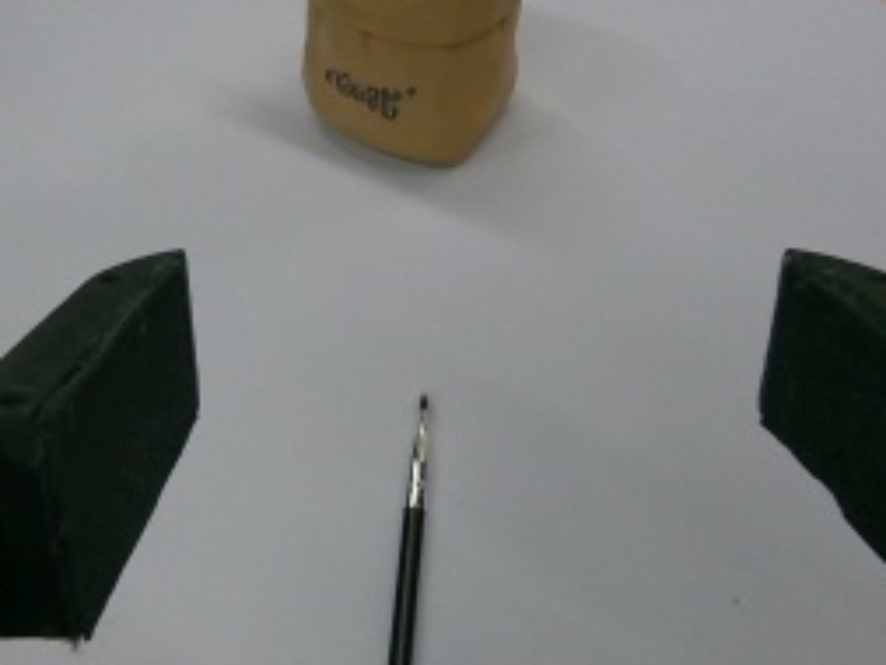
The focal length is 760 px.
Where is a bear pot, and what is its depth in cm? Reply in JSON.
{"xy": [414, 22], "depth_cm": 24.6}
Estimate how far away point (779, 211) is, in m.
0.278
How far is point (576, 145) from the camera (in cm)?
30.4
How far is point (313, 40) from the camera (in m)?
0.281
